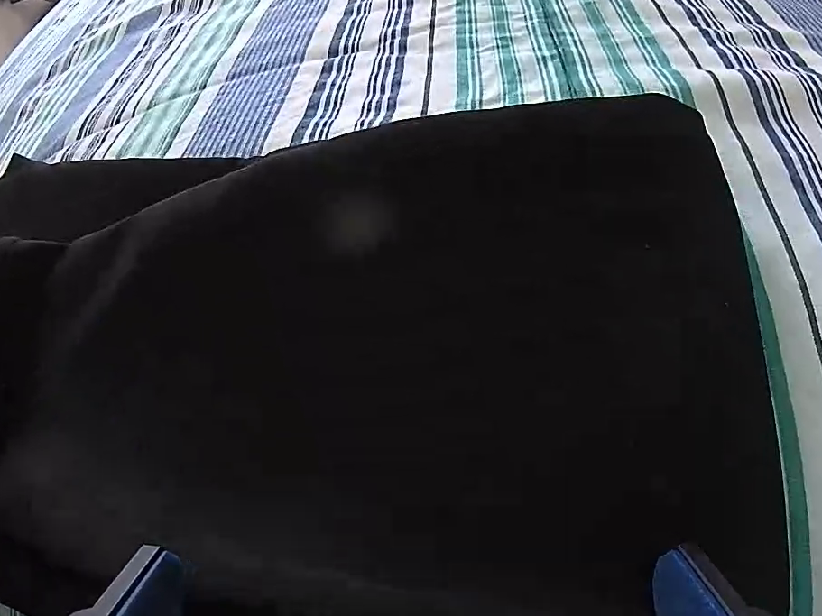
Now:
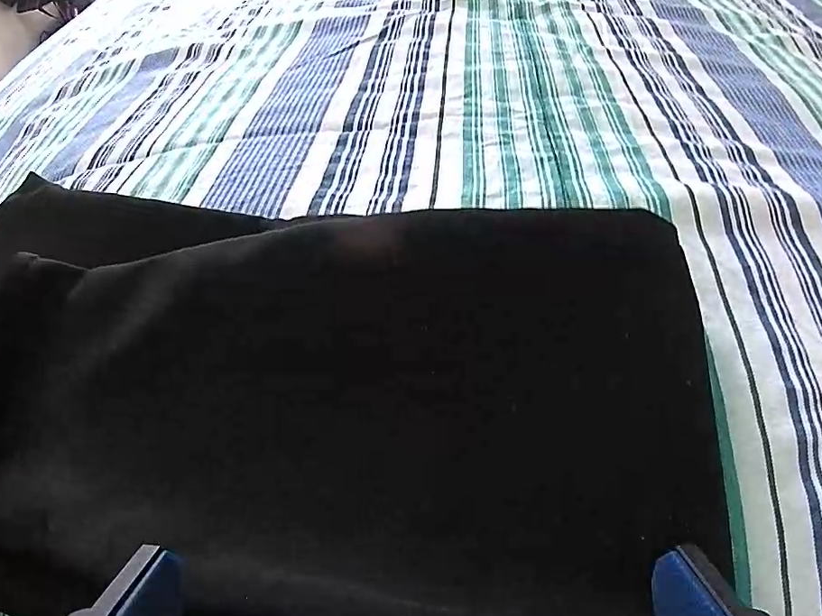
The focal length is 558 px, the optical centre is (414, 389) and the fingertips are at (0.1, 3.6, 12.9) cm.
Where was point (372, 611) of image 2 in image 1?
[373, 603]
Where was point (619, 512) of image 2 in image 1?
[645, 467]
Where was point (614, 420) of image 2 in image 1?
[635, 351]
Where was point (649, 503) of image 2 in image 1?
[685, 450]
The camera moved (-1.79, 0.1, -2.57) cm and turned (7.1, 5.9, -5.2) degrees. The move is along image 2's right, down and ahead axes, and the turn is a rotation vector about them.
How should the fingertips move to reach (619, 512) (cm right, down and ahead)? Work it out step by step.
Match in image 1: (645, 467)
Lens distortion: significant, but it mostly cancels in the depth
Corrected for the turn = (645, 467) rotated by (-7.1, -5.9, 5.2) degrees = (575, 553)
Shift in x = 575 - 619 = -44 px
Pixels from centre = 575 - 414 = 161 px
Depth = (focal length * move right - pixels from centre * move ahead) / shift = (558 * (-1.79) - 161 * (-2.57)) / (-44) = (-998.82 - (-413.77)) / (-44) = -585.05 / (-44) = 13.3 cm
Right of the camera ~ 5.2 cm
Down from the camera ~ 3.2 cm
Offset = (right, down, depth) - fingertips = (5.2, 3.2, 13.3) - (0.1, 3.6, 12.9) = (5.1, -0.4, 0.4) cm
Would the fingertips close on that exact spot? no
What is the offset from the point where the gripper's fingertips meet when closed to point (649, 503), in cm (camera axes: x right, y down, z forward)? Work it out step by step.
Match in image 1: (685, 450)
Lens distortion: too large to triangulate
Depth ~ 13.9 cm
Right of the camera ~ 6.3 cm
Down from the camera ~ 3.1 cm
Offset = (right, down, depth) - fingertips = (6.3, 3.1, 13.9) - (0.1, 3.6, 12.9) = (6.2, -0.5, 1.0) cm
Would the fingertips close on that exact spot? no
